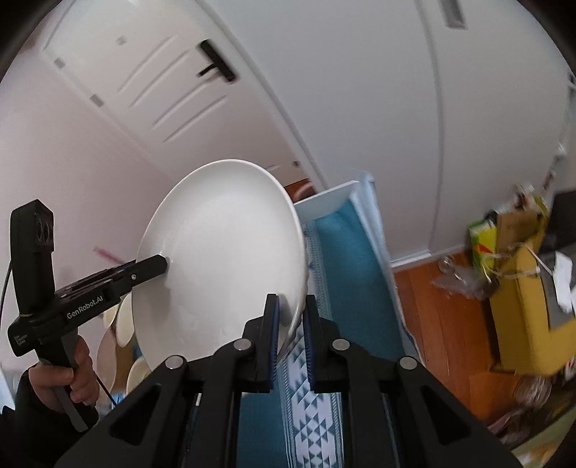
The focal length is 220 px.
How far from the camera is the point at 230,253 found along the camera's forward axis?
16.7 cm

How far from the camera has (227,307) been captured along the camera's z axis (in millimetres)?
158

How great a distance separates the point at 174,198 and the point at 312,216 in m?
0.161

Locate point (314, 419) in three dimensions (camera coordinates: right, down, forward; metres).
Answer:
(0.027, 0.169, 0.170)

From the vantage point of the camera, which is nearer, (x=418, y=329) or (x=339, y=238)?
(x=339, y=238)

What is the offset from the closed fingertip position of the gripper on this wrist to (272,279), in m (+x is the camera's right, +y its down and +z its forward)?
(-0.010, -0.016, 0.014)

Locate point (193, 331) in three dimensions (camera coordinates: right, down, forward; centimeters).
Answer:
(-7.8, 7.0, 16.6)

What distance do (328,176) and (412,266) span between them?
60.0 cm

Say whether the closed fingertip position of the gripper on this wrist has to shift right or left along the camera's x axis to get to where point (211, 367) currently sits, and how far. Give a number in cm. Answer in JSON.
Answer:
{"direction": "left", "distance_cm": 2.6}

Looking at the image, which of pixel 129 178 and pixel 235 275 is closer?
pixel 235 275

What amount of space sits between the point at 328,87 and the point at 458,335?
87.3cm

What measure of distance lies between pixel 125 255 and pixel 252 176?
0.994 meters

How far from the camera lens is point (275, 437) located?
173 millimetres

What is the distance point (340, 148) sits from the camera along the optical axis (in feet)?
1.268

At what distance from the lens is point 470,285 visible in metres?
0.610

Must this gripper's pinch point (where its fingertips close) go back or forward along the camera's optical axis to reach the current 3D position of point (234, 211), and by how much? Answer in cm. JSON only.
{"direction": "forward", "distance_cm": 4.0}

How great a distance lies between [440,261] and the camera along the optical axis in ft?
2.452

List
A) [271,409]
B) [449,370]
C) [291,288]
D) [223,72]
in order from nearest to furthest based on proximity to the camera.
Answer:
1. [291,288]
2. [271,409]
3. [449,370]
4. [223,72]

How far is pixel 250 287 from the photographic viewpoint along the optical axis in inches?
5.99

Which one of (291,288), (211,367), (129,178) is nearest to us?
(211,367)

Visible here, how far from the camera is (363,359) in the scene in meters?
0.067

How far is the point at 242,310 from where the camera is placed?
15.0 cm

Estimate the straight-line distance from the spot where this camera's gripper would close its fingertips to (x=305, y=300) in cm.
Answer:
2.2

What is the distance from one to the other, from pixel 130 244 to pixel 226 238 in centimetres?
98.6

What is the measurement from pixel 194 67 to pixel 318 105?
78.4 centimetres

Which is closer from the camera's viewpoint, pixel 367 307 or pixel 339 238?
pixel 367 307

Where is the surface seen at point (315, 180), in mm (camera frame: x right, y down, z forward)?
(61, -141, 455)
